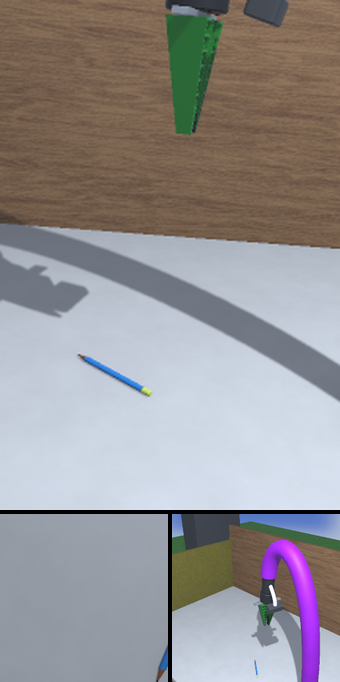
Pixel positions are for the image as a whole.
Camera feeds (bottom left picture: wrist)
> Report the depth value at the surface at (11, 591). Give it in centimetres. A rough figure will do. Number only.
42
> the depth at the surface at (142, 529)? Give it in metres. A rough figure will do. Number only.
0.39
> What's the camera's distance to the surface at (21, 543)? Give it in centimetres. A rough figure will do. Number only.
41
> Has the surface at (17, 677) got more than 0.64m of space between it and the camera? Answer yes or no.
No.
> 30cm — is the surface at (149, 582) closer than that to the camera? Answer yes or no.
No.
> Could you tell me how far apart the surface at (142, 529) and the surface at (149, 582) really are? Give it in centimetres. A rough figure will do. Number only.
5
